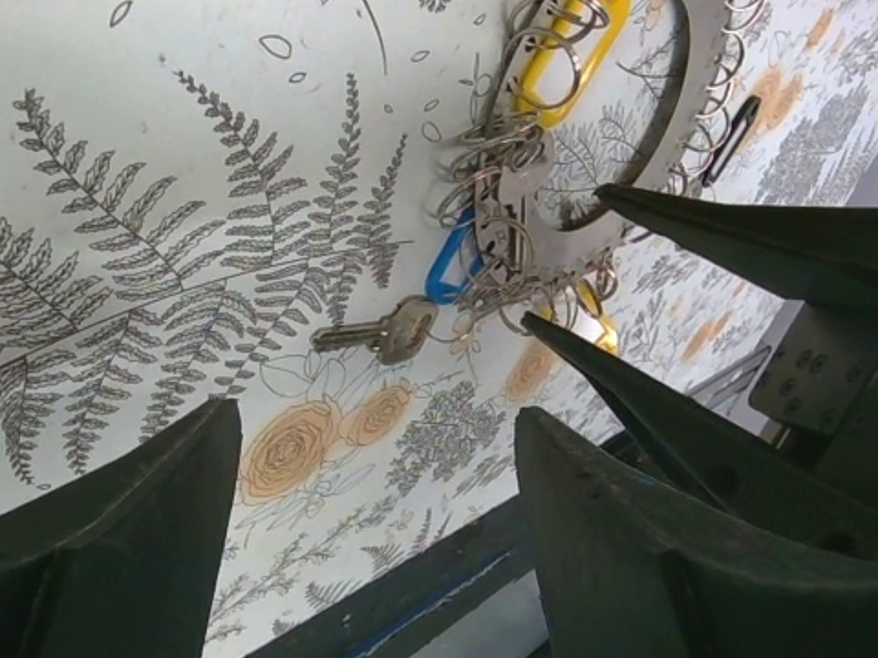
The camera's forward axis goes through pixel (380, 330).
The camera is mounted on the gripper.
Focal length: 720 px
Prompt: Starting at the gripper's fingertips, how far do you go along each camera axis (x right, y down, z forward) to get to the bare key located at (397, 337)? Answer in m as x, y, z.
Response: (0.007, -0.016, 0.086)

